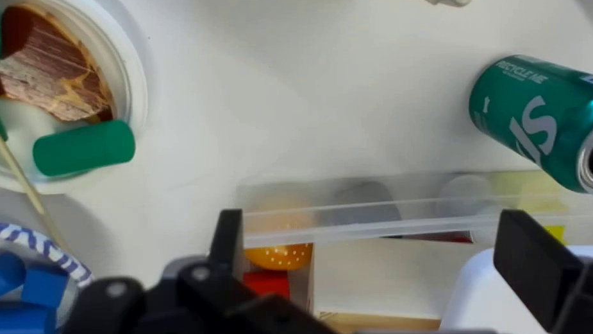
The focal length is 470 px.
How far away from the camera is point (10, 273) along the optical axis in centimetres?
34.3

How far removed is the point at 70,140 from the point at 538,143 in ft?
0.954

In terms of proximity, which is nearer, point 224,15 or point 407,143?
point 224,15

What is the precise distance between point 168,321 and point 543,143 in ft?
0.821

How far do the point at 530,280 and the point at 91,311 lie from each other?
12.1 cm

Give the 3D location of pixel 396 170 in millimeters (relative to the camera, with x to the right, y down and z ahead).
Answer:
(80, 3, 381)

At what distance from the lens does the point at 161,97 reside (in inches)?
12.86

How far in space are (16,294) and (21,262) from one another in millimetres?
34

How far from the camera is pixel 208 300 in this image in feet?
0.341

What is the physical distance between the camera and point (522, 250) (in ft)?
0.479

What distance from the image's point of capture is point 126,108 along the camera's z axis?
31.6 cm

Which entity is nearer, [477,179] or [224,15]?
[224,15]

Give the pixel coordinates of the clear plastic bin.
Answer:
(367, 224)

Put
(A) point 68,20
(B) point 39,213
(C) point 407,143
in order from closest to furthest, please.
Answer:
(A) point 68,20, (B) point 39,213, (C) point 407,143

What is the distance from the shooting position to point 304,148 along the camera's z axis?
0.361 m

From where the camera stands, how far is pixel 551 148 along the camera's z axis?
0.276 metres

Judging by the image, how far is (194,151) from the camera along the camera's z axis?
1.141ft

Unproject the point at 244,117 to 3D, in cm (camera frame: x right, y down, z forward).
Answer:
(-3.8, -3.6, 34.3)
